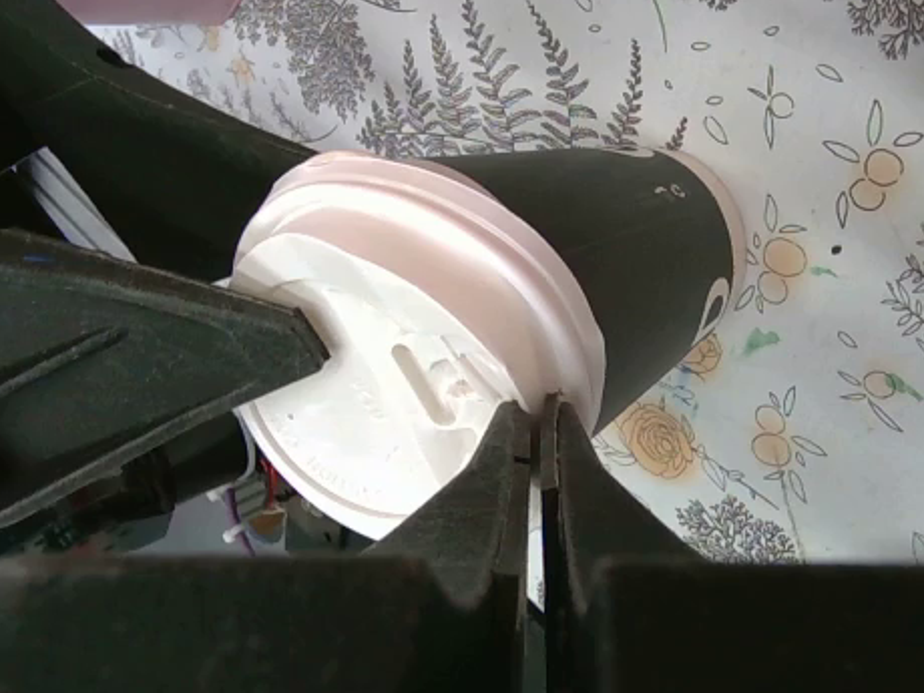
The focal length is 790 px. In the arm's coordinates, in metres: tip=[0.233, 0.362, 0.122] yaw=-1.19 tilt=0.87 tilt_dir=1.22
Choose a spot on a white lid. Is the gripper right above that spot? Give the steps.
White lid: at (446, 308)
Where the gripper would land: (627, 375)
Gap right in the image ≈ -0.007 m
Gap up in the image ≈ 0.025 m
Image right, in the arm's axes = (cos(yaw), sin(yaw)) = (cos(-1.19), sin(-1.19)) = (0.372, -0.928)
Image up, in the arm's axes = (-sin(yaw), cos(yaw)) = (0.928, 0.372)
Move = gap right · image right + gap up · image up = -0.007 · (0.372, -0.928) + 0.025 · (0.928, 0.372) = (0.021, 0.016) m
New position = tip + move = (0.233, 0.362) + (0.021, 0.016) = (0.254, 0.378) m
Distance to move = √(0.021² + 0.016²) = 0.026 m
Lined up (within 0.02 m)? 0.026 ≥ 0.02, so no
